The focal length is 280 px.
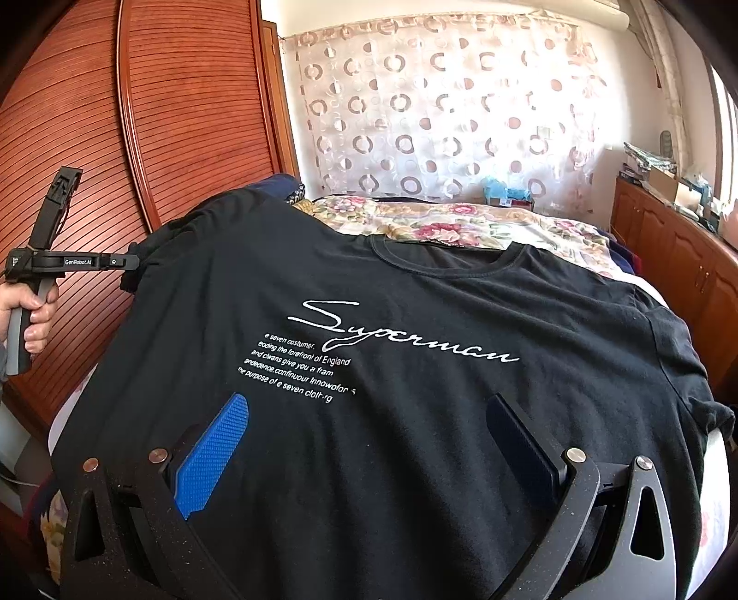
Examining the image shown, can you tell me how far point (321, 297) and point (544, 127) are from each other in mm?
1928

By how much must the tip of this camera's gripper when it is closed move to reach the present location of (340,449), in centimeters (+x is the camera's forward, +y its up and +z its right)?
(5.9, -5.8, -2.1)

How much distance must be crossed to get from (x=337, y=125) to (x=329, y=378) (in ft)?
7.144

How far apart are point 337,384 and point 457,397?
0.098m

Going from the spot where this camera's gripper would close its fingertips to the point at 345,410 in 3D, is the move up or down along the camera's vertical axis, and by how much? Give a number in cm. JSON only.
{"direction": "down", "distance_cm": 3.6}

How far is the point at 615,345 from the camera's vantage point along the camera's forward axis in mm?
209

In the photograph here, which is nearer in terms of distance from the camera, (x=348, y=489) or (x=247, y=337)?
(x=348, y=489)

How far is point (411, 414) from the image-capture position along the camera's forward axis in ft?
0.661

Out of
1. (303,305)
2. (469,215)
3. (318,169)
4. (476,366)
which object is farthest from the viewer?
(318,169)

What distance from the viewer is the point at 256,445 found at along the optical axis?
0.194 metres

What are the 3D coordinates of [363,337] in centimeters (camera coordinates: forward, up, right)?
(27.3, -2.0, -0.5)

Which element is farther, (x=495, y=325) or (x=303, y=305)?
(x=303, y=305)

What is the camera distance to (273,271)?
0.369m

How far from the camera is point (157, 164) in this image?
64.5cm

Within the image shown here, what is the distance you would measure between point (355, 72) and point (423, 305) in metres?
2.093

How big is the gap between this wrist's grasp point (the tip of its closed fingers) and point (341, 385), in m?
0.108

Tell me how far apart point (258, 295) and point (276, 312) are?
45 millimetres

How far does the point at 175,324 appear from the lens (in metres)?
0.287

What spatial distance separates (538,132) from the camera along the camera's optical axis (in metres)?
1.331

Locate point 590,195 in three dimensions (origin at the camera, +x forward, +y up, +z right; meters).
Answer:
(1.401, 0.819, 1.519)

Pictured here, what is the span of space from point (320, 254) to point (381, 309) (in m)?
0.163

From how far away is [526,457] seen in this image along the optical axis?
0.075m

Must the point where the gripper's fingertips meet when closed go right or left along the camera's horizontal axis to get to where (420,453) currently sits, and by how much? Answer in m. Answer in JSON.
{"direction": "right", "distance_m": 0.034}

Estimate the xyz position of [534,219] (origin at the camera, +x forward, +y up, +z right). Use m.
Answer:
(1.095, 0.433, 0.752)

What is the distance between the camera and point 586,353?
21.3 cm

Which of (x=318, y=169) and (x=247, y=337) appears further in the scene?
(x=318, y=169)

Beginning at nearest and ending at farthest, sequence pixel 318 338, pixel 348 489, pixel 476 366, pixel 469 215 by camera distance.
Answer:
pixel 348 489, pixel 476 366, pixel 318 338, pixel 469 215
